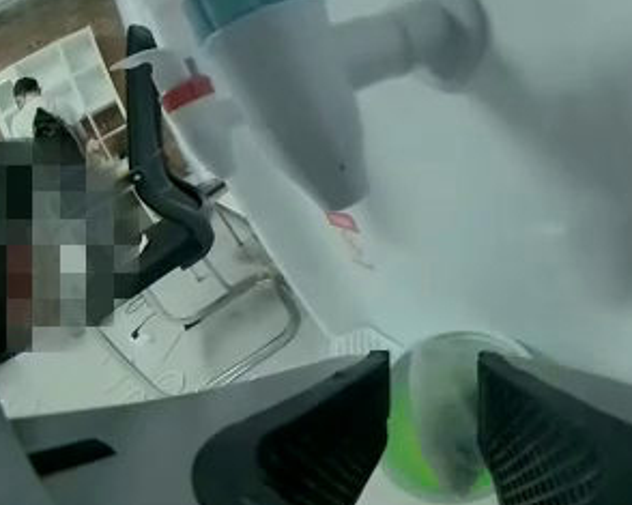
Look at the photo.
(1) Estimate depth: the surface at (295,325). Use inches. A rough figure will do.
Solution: About 46 inches
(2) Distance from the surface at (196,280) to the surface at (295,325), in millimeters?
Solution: About 754 millimeters
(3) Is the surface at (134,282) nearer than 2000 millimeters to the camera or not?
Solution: Yes
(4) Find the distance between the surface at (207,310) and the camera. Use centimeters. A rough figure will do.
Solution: About 149 centimeters
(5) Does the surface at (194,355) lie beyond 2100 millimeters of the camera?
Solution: No
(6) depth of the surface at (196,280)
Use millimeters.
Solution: About 1702 millimeters
